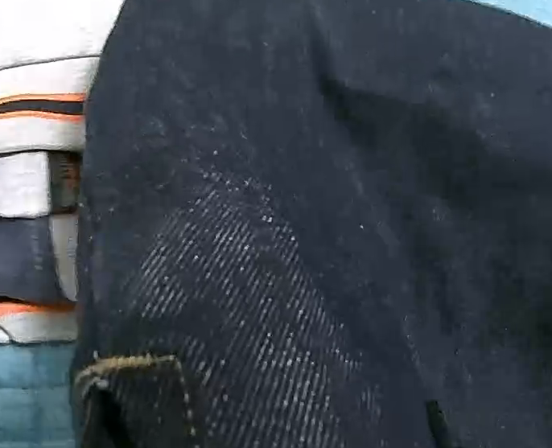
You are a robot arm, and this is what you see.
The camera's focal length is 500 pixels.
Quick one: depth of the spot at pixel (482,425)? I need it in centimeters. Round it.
13
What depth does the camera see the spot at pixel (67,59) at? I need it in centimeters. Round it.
19
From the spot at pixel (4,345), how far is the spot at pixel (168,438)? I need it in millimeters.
106
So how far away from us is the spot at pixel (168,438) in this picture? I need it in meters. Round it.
0.07
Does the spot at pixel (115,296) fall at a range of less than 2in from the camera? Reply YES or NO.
NO.
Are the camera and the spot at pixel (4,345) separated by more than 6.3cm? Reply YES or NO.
YES.
